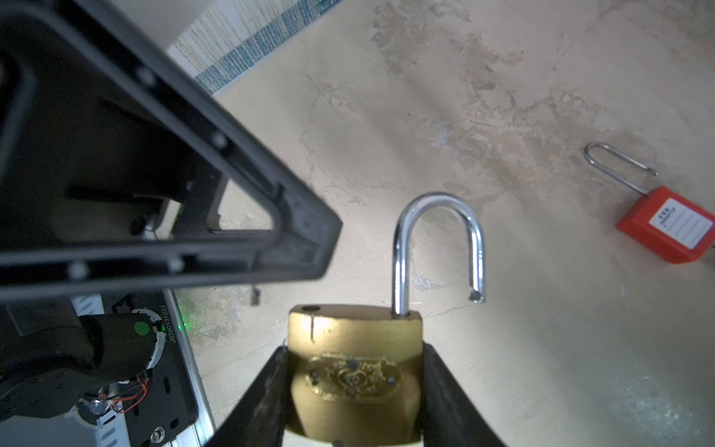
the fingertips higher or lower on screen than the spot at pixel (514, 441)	Higher
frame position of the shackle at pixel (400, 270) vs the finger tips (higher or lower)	Higher
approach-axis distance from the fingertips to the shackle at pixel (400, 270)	1.6 centimeters
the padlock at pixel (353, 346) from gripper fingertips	1.8 centimeters
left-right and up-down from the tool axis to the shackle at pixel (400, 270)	Right 1.9 centimeters / up 2.8 centimeters
